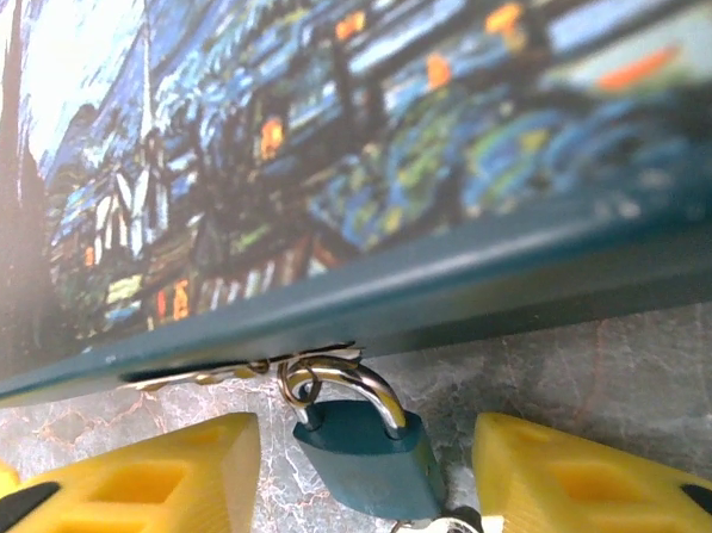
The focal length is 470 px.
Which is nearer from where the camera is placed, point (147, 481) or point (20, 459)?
point (147, 481)

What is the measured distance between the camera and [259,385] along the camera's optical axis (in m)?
0.152

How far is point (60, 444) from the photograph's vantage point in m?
0.263

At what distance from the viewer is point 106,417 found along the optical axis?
0.227 meters

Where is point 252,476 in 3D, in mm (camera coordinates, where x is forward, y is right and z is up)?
(91, -20, -41)

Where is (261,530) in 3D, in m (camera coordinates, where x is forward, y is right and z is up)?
(0.143, -0.029, -0.080)

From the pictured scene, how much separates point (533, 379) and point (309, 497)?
75 millimetres

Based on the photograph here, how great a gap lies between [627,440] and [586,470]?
17 mm

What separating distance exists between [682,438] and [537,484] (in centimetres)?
3.2

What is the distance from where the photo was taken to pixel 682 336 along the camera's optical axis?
0.078 meters

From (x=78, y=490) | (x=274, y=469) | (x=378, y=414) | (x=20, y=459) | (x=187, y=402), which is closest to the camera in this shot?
(x=78, y=490)

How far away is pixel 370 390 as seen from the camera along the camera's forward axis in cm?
8.5

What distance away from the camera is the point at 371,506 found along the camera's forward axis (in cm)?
10.2

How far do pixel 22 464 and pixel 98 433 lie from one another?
0.122 meters

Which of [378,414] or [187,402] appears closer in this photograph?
[378,414]

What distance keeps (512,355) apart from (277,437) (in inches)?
3.16

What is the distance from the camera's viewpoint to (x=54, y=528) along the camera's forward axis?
0.058 m

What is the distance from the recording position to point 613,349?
0.085m

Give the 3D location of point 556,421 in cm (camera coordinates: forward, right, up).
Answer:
(9.0, 3.9, -3.0)

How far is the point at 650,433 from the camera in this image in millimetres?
80

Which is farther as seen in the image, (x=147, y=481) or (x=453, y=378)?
(x=453, y=378)

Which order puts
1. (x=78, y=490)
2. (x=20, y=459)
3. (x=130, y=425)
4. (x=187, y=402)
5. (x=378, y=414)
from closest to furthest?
(x=78, y=490)
(x=378, y=414)
(x=187, y=402)
(x=130, y=425)
(x=20, y=459)

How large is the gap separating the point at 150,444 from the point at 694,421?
0.090 meters
